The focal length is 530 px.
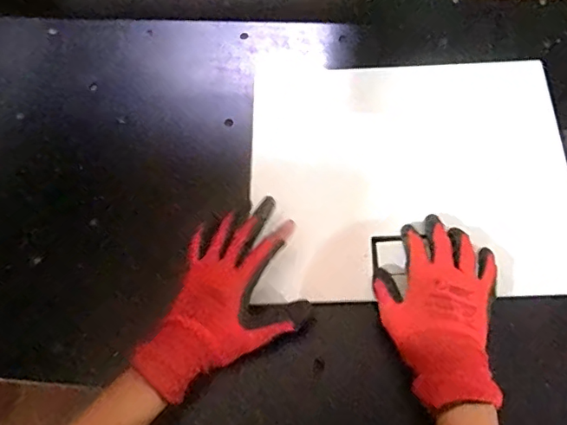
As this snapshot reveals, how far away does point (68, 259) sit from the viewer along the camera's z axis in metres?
0.675

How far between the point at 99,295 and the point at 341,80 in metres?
0.399

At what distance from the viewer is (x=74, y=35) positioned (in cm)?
76.9

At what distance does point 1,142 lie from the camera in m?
0.724

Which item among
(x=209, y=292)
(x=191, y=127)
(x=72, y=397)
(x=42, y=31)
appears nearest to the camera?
(x=209, y=292)

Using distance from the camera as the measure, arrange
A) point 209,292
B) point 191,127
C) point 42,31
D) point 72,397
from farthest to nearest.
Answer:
point 42,31 → point 191,127 → point 72,397 → point 209,292

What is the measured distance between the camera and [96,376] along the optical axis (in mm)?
646

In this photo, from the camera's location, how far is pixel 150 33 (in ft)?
2.463

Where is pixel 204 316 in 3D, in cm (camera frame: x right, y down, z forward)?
(-7.7, 10.0, 55.7)

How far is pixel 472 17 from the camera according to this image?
705mm

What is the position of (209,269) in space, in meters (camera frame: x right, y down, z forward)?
(-0.076, 0.056, 0.576)

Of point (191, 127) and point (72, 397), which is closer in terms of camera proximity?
point (72, 397)

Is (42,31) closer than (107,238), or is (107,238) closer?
(107,238)

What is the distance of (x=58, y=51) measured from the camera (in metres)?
0.761

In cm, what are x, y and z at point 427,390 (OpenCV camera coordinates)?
(12.4, 14.9, 46.5)

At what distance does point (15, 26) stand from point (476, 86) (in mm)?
667

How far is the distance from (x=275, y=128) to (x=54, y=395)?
0.380 metres

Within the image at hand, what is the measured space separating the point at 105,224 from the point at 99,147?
0.104 meters

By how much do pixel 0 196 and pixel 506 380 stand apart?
26.56 inches

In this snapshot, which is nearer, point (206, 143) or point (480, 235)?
point (480, 235)

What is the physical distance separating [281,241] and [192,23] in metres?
0.377

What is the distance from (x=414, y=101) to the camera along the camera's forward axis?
64.8 centimetres

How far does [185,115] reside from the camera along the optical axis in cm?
69.6
